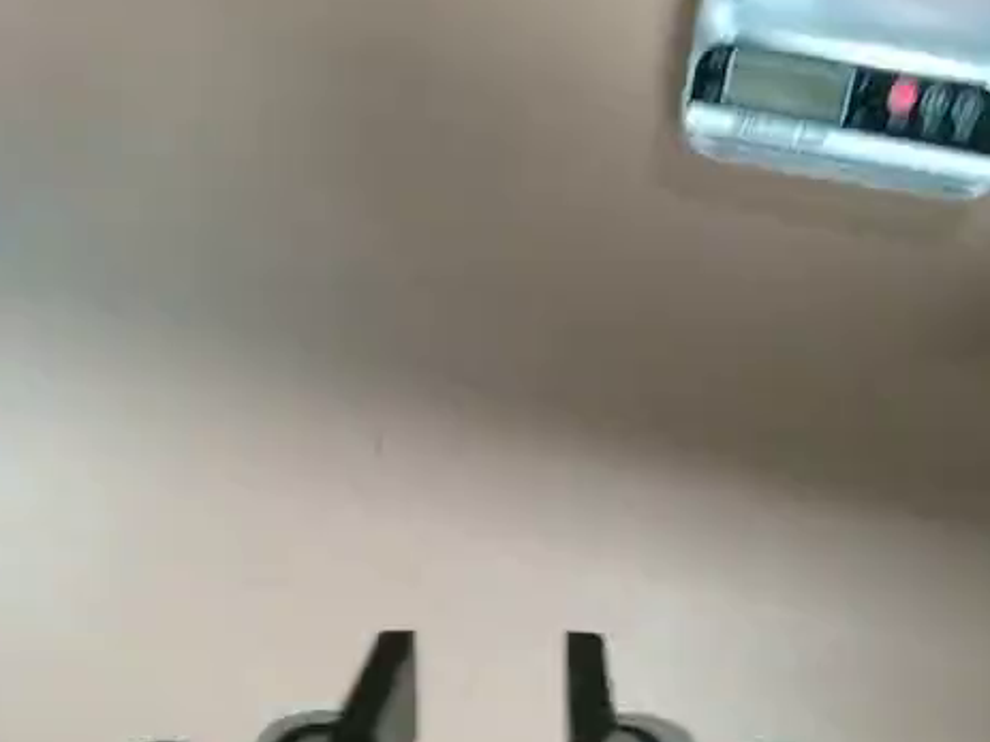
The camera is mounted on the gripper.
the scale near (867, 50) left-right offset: Right by 0.146 m.
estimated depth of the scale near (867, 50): 0.353 m.
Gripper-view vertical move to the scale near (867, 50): Up.
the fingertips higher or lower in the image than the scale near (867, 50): Lower.
